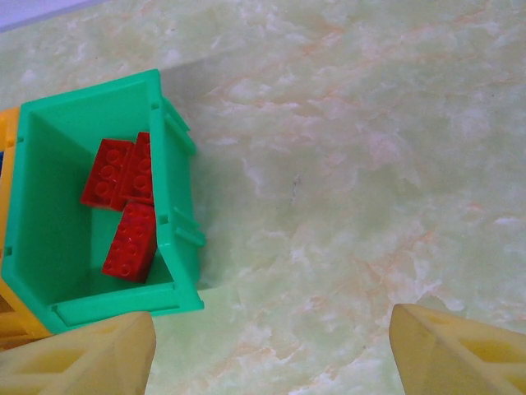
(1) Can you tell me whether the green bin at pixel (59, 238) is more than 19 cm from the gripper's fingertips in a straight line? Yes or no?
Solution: Yes.
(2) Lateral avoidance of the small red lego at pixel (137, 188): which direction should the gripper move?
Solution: Right.
